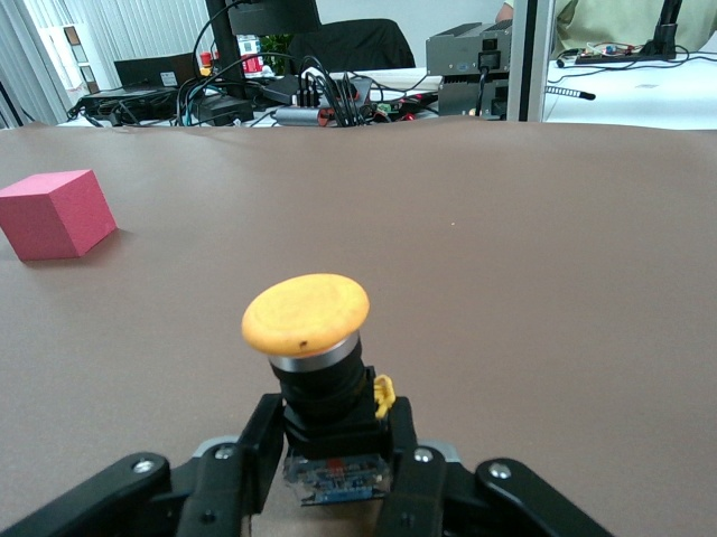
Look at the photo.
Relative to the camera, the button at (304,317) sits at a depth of 124 millimetres.
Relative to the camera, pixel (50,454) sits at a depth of 196 millimetres.
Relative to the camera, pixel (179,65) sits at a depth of 1046 millimetres.
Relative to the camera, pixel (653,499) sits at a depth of 151 millimetres.
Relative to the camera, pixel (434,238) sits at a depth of 332 millimetres.
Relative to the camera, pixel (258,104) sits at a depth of 962 millimetres.
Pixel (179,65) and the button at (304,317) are 1140 millimetres apart.
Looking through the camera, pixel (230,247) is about 357 millimetres away.
